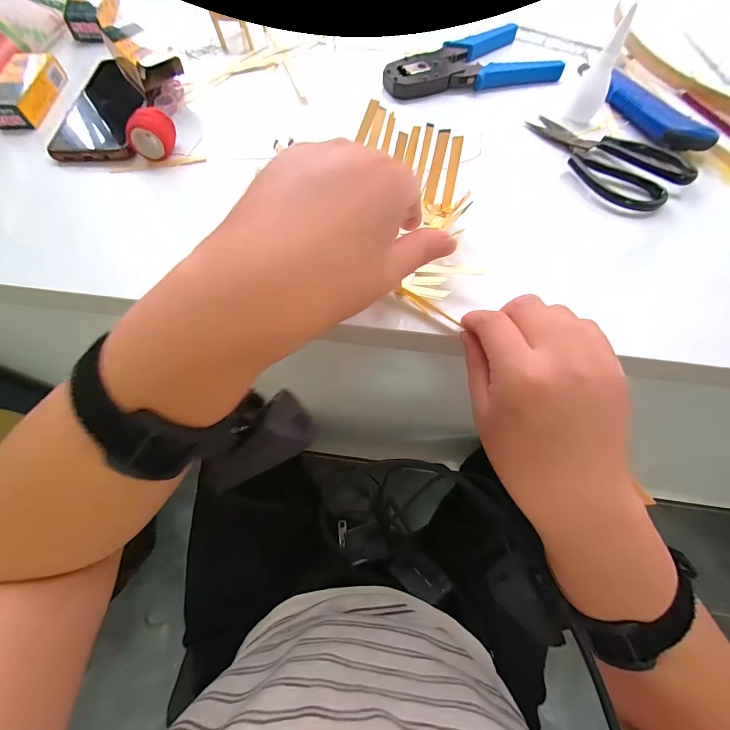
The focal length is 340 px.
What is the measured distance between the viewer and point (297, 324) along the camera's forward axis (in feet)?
0.480

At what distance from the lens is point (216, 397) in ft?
0.513

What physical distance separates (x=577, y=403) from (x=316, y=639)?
32.4cm

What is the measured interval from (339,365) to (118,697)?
976 millimetres

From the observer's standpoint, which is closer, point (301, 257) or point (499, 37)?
point (301, 257)

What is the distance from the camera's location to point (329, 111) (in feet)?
1.198

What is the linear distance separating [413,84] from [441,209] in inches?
6.86

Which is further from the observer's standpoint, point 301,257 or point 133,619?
point 133,619

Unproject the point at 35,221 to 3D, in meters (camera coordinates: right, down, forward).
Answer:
(-0.378, -0.164, 0.388)

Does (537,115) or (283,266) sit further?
(537,115)

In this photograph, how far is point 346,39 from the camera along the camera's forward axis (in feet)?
1.347

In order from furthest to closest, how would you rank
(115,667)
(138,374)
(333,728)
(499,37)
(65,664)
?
(115,667), (499,37), (333,728), (65,664), (138,374)

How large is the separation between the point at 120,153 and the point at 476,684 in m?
0.568

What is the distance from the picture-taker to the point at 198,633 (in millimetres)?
445

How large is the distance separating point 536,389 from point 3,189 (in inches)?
21.26

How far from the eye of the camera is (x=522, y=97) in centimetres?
36.5

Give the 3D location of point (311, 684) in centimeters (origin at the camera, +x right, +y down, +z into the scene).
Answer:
(-4.0, 23.8, 25.2)

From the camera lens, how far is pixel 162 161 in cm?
32.2

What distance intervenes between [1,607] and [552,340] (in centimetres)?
29.5

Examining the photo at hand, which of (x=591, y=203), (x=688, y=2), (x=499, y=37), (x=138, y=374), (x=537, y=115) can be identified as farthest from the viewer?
(x=688, y=2)

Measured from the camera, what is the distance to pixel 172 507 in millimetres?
941

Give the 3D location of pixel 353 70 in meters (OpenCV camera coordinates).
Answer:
(-0.013, -0.334, 0.383)

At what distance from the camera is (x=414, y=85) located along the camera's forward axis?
0.353 meters
